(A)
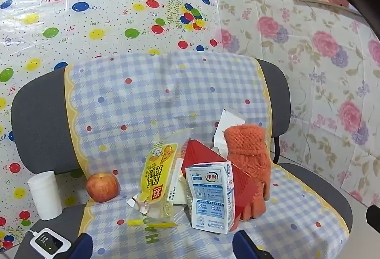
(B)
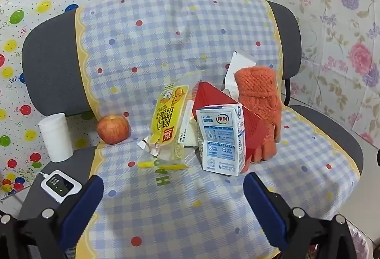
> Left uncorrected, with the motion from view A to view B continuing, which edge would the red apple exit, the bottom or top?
top
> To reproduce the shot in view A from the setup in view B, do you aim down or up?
up
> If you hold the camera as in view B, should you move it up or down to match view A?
up
